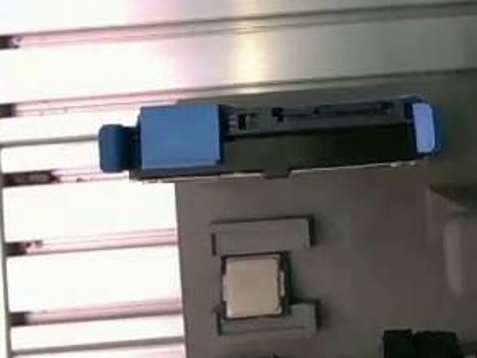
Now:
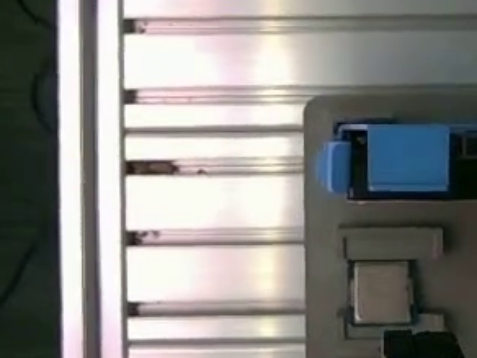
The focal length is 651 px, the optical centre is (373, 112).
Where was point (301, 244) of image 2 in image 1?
[176, 244]
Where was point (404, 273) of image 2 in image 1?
[275, 266]
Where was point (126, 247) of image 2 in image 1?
[7, 258]
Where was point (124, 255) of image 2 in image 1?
[5, 266]
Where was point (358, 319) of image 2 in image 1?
[230, 314]
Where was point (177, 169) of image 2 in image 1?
[56, 178]
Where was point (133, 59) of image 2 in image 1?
[3, 74]
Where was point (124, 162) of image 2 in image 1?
[2, 175]
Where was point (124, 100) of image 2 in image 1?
out of view
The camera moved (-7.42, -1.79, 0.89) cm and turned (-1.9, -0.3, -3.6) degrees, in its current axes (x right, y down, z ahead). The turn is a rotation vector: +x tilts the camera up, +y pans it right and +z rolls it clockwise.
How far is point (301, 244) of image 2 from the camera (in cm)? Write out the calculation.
Match in image 1: (176, 244)
Lens distortion: small
Corrected for the turn = (176, 244) rotated by (1.9, 0.3, 3.6) degrees = (174, 209)
Disparity in x = 174 - 301 = -127 px
Pixels from centre = 174 - 373 = -199 px
Depth = (focal length · move right - pixels from centre · move ahead) / disparity = (651 · (-7.42) - (-199) · 0.89) / (-127) = (-4830.42 - (-177.11)) / (-127) = -4653.31 / (-127) = 36.6 cm
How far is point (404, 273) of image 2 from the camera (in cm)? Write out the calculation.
Match in image 1: (275, 266)
Lens distortion: small
Corrected for the turn = (275, 266) rotated by (1.9, 0.3, 3.6) degrees = (270, 237)
Disparity in x = 270 - 404 = -134 px
Pixels from centre = 270 - 373 = -103 px
Depth = (focal length · move right - pixels from centre · move ahead) / disparity = (651 · (-7.42) - (-103) · 0.89) / (-134) = (-4830.42 - (-91.67)) / (-134) = -4738.75 / (-134) = 35.4 cm
